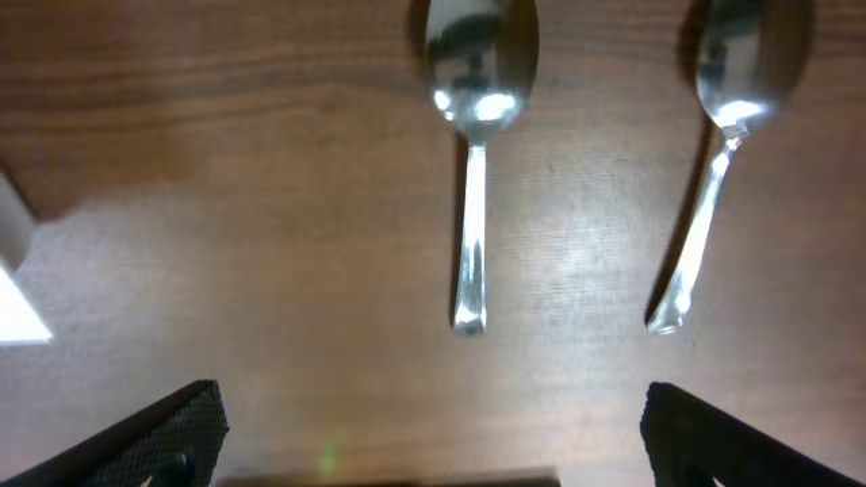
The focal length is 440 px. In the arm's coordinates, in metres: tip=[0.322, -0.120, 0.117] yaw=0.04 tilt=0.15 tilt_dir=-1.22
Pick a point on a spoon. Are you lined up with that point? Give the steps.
Spoon: pixel (482, 31)
Where the gripper would land: (418, 168)
Error right in the picture ≈ 0.024 m
Error up in the picture ≈ 0.058 m
Picture right, in the arm's axes = (cos(yaw), sin(yaw)) = (cos(0.04), sin(0.04)) = (0.999, 0.040)
Picture up, in the arm's axes = (-sin(yaw), cos(yaw)) = (-0.040, 0.999)
Move = error right × picture right + error up × picture up = 0.024 × (0.999, 0.040) + 0.058 × (-0.040, 0.999) = (0.022, 0.059) m
Goal = tip + move = (0.322, -0.120) + (0.022, 0.059) = (0.344, -0.061) m
Distance to move = √(0.022² + 0.059²) = 0.063 m
Lined up (within 0.02 m)? 0.063 ≥ 0.02, so no
